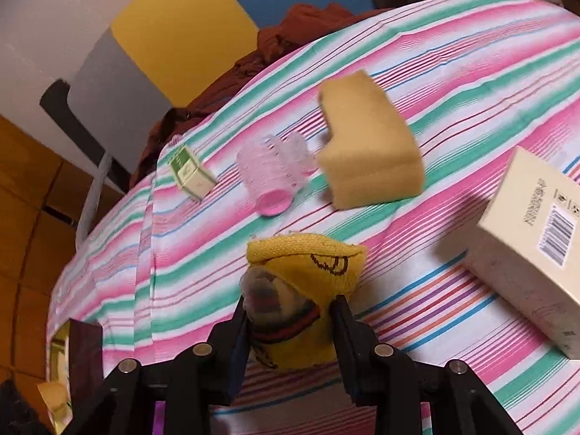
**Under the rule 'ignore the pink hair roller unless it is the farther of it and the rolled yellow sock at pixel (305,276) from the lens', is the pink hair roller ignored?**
No.

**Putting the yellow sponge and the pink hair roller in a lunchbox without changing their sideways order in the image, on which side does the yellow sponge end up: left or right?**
Right.

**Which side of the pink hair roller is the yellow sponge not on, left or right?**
Left.

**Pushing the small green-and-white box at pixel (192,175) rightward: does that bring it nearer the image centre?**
Yes.

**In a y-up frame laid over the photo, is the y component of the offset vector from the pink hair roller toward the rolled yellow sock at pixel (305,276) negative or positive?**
Negative.

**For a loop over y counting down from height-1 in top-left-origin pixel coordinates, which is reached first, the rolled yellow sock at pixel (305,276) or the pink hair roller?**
The rolled yellow sock.

